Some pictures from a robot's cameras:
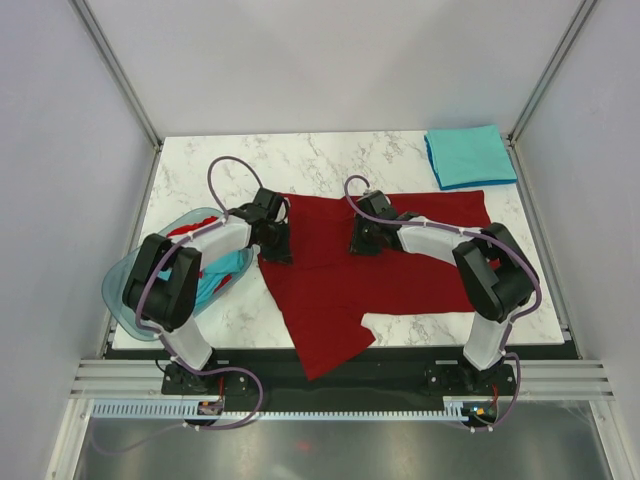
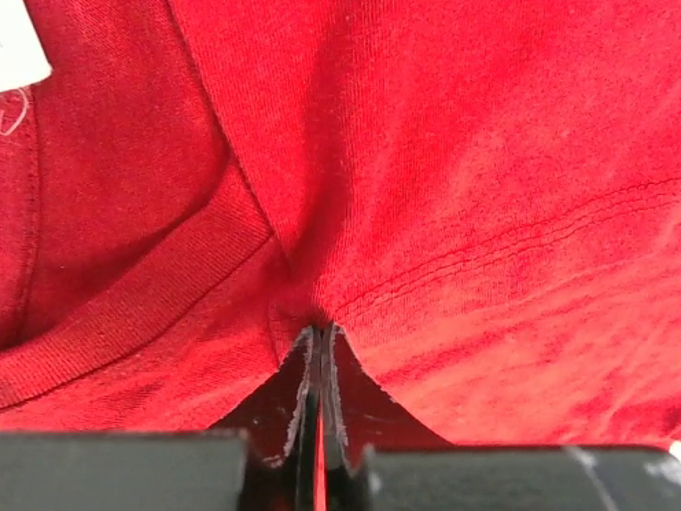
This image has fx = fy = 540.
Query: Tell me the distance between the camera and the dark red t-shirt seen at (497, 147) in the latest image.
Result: The camera is 6 inches from the dark red t-shirt seen at (497, 147) in the latest image.
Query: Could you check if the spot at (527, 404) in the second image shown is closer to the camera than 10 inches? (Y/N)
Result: Y.
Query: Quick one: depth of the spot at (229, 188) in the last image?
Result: Estimated at 5 inches.
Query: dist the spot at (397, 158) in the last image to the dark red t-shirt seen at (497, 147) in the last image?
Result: The distance is about 1 inch.
